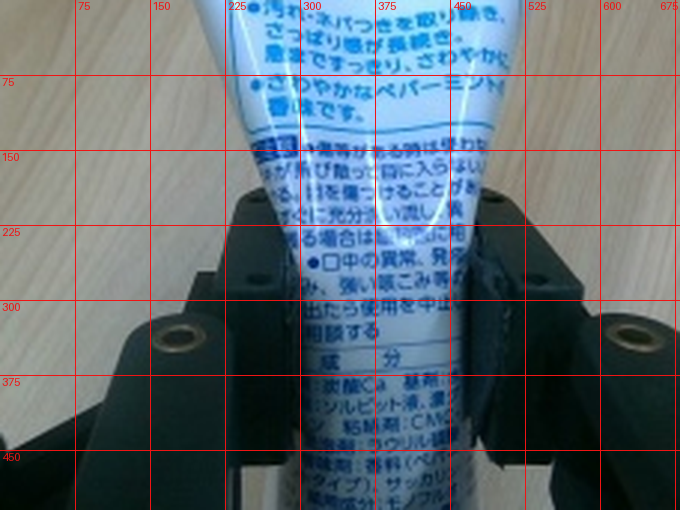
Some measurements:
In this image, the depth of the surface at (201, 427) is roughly 61 millimeters.
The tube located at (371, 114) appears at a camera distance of 88 millimeters.
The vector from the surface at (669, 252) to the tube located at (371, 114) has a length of 125 millimeters.
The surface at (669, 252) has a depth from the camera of 177 millimeters.
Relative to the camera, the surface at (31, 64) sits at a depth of 217 millimeters.
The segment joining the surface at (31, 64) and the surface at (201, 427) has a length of 199 millimeters.
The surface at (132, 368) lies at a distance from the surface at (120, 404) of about 6 millimeters.
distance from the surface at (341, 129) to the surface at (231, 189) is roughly 110 millimeters
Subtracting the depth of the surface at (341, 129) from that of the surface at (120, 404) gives -23 millimeters.
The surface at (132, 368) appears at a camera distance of 70 millimeters.
